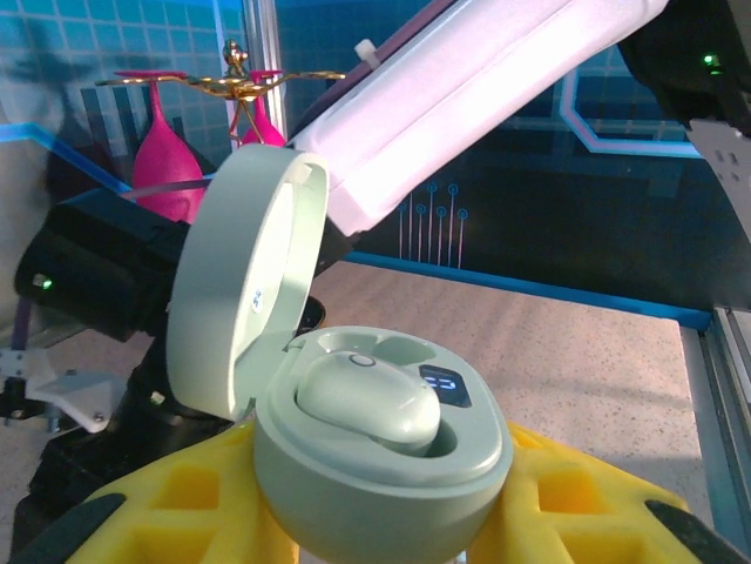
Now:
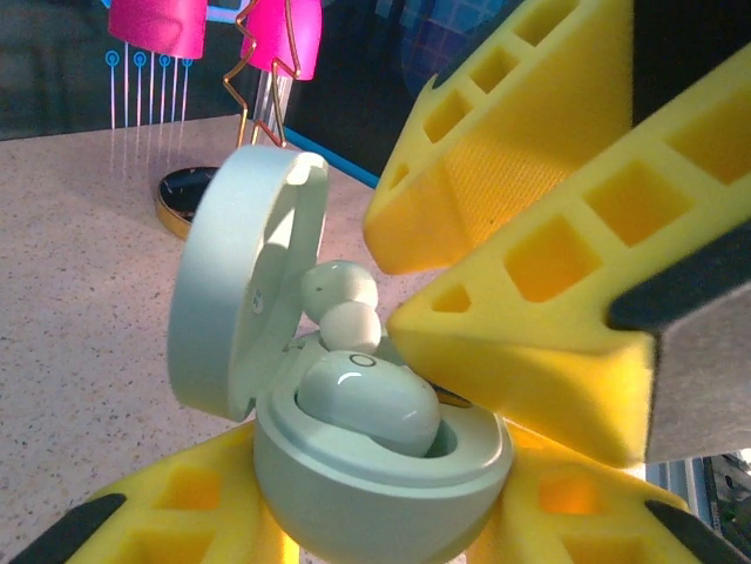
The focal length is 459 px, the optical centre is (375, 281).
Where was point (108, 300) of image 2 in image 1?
hidden
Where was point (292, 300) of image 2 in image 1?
moved
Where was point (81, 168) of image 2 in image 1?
hidden
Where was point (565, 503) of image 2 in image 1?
moved
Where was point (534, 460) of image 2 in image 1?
moved
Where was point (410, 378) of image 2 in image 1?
moved
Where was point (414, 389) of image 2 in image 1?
moved
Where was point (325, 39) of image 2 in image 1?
hidden
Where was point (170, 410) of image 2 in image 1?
hidden
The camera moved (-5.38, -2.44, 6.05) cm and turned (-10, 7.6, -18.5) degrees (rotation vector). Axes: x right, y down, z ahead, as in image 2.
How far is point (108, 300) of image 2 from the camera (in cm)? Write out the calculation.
Same point in image 1: hidden, so can't triangulate
Estimated depth ≈ 35.4 cm
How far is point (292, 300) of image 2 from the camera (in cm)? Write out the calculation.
Same point in image 1: it moved, so can't triangulate
Estimated depth ≈ 9.9 cm
